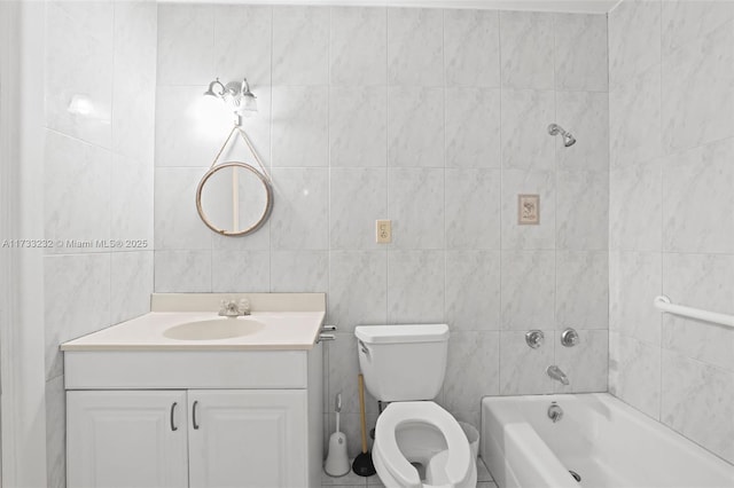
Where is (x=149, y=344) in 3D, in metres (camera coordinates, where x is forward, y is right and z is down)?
(1.32, -0.75, 0.35)

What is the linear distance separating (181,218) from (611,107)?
228 centimetres

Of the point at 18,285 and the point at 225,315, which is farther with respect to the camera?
the point at 225,315

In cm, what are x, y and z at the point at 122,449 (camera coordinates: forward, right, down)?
(132, -84, 71)

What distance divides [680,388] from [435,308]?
1046 mm

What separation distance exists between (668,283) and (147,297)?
237 cm

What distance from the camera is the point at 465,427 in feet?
6.05

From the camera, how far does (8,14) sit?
115 cm

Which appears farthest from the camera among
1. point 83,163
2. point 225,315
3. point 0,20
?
point 225,315

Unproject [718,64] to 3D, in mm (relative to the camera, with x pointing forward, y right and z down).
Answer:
(1417, 1298, -663)

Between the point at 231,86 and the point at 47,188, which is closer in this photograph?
the point at 47,188

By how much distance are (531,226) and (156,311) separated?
1.95m

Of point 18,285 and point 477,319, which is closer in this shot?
point 18,285

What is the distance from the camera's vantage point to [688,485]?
1438mm

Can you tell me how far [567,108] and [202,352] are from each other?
2.05 metres

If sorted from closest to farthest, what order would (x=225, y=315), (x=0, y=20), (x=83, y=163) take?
(x=0, y=20) → (x=83, y=163) → (x=225, y=315)

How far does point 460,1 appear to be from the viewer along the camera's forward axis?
6.28 ft

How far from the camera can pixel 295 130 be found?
1.93m

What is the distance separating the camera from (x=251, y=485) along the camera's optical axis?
1.32m

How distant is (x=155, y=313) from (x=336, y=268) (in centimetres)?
92

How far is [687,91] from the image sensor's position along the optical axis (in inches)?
60.8

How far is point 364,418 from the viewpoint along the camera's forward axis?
6.14ft

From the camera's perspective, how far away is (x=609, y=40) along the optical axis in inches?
78.9
